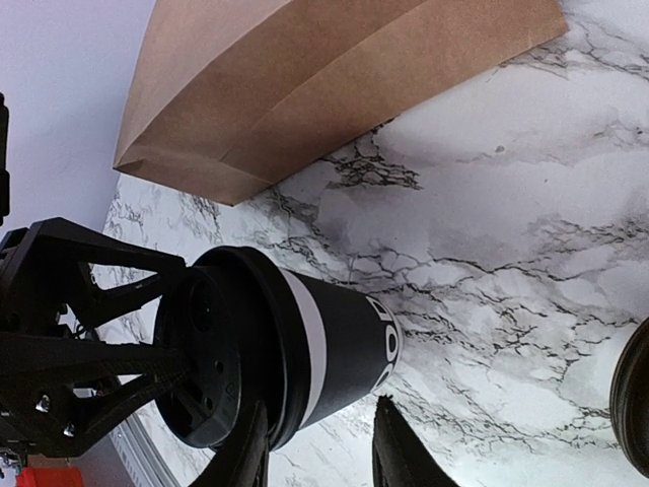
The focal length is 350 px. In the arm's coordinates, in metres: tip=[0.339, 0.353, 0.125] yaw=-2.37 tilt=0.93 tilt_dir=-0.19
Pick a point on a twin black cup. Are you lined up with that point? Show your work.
Twin black cup: at (296, 342)
Going straight down, the gripper lands at: (441, 371)
Error right in the picture ≈ -0.015 m
Error up in the picture ≈ 0.023 m
Picture right, in the arm's axes = (cos(yaw), sin(yaw)) = (cos(-2.37), sin(-2.37)) = (-0.717, -0.697)
Picture up, in the arm's axes = (-sin(yaw), cos(yaw)) = (0.697, -0.717)
Move = error right * picture right + error up * picture up = -0.015 * (-0.717, -0.697) + 0.023 * (0.697, -0.717) = (0.027, -0.006) m
New position = tip + move = (0.339, 0.353) + (0.027, -0.006) = (0.366, 0.347) m
Length of the move = sqrt(0.027^2 + (-0.006)^2) = 0.028 m
Lined up (within 0.02 m)? 0.028 >= 0.02, so no
